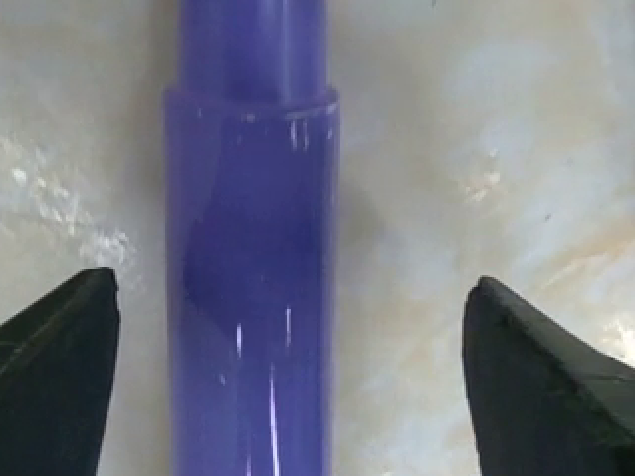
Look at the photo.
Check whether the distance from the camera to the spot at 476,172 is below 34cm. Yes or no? Yes.
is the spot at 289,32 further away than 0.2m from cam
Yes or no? No.
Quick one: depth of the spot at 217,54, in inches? Approximately 5.8in.
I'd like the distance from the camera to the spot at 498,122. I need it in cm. It's roughly 17.0cm from the lens.
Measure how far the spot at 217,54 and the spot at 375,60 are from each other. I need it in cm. About 3.2cm, straight-line.
